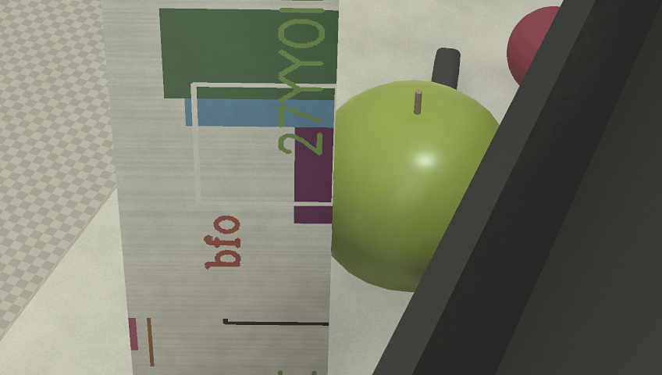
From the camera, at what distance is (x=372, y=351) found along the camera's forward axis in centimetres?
68.2

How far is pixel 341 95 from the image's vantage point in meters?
0.79

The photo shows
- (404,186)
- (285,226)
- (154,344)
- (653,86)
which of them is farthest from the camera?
(653,86)

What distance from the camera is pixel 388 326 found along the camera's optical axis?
691 millimetres

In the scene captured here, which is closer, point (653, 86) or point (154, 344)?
point (154, 344)

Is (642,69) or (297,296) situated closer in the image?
(297,296)

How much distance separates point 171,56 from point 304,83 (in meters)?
0.04

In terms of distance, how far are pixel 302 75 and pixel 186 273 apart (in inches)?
3.62

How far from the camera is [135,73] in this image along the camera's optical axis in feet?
1.72

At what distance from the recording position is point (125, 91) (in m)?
0.53

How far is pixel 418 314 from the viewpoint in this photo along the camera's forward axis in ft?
1.76

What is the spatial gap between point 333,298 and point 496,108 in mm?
131

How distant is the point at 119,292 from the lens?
70.1cm

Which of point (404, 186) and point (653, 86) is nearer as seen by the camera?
point (404, 186)

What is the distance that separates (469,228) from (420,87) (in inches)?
5.06

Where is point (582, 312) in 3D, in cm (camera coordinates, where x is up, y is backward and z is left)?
(-4.8, -69.4, -9.6)

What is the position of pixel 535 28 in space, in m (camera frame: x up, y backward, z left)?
(0.066, -0.762, -0.086)

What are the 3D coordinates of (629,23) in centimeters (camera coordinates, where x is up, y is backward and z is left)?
(6.7, -74.6, -12.2)

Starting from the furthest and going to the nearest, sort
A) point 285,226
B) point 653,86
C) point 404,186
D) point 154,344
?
point 653,86 > point 404,186 > point 154,344 > point 285,226

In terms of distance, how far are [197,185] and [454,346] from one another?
9.6cm

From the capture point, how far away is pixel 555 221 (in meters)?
0.71

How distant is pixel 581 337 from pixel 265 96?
0.687ft

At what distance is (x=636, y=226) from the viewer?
0.73 metres
